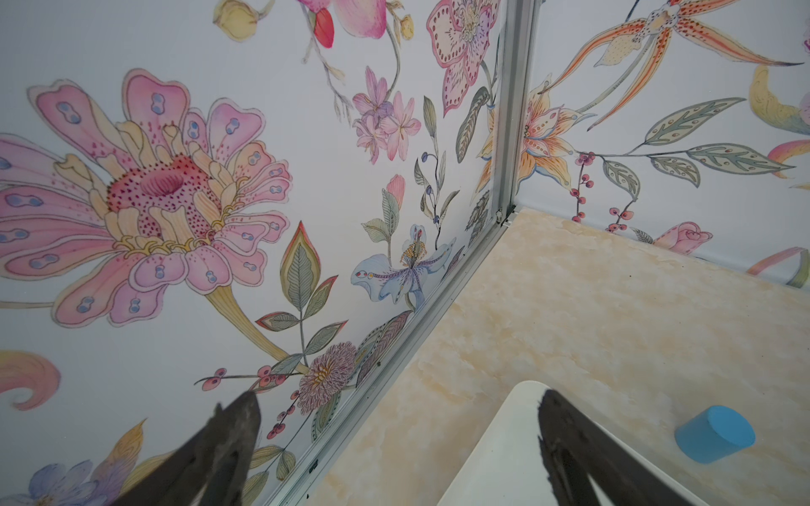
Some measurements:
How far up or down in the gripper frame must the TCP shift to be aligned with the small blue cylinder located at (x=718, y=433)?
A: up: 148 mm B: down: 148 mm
B
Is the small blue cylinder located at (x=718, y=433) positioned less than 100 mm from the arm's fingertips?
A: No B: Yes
A
